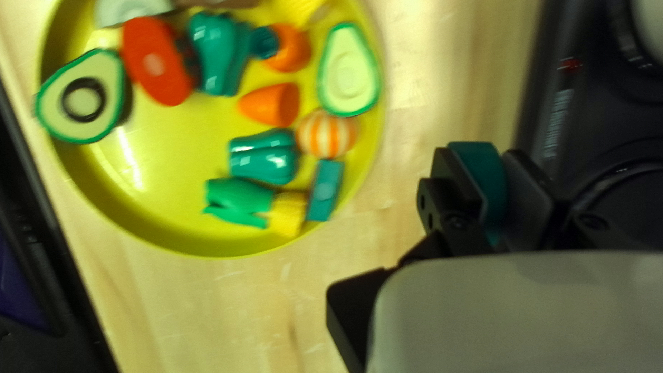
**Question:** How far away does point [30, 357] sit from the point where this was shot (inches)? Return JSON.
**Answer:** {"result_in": 14.0}

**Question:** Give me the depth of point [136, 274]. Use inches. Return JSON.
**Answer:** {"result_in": 13.5}

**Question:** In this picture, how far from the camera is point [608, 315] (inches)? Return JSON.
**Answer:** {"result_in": 2.6}

